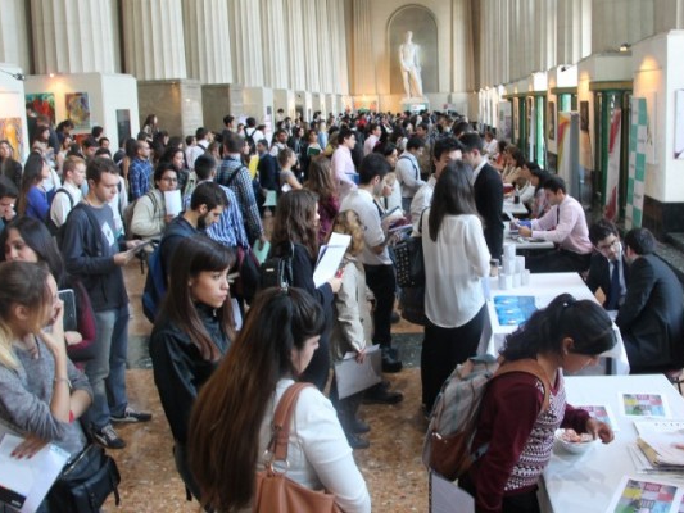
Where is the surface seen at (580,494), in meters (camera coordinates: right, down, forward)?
(0.80, 0.80, 2.76)

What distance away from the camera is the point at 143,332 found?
746 cm

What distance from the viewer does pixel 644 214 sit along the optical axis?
10.2 m

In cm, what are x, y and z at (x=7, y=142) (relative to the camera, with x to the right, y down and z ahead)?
(-400, -136, 1017)

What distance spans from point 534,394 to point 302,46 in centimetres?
3481

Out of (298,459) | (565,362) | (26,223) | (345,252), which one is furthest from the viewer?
(345,252)

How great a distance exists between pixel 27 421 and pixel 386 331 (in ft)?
12.4

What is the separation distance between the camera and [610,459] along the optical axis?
2984 mm

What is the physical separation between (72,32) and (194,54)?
7233mm

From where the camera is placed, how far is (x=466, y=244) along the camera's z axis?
15.1 feet

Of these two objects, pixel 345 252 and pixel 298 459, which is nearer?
pixel 298 459

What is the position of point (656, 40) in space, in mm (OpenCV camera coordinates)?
(3619, -2491, 9424)

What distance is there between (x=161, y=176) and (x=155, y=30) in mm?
11968

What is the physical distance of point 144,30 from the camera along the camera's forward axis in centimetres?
1705

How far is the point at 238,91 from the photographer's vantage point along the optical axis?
66.9 feet

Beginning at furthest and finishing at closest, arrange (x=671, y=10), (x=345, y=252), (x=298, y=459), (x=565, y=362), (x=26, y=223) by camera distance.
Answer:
1. (x=671, y=10)
2. (x=345, y=252)
3. (x=26, y=223)
4. (x=565, y=362)
5. (x=298, y=459)

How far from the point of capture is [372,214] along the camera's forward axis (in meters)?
5.71

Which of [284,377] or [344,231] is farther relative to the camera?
[344,231]

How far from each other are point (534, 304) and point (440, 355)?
0.70 m

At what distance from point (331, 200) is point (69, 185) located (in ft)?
6.41

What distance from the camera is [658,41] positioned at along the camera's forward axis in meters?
9.29

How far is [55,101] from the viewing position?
44.6 feet

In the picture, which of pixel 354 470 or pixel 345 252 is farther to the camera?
pixel 345 252
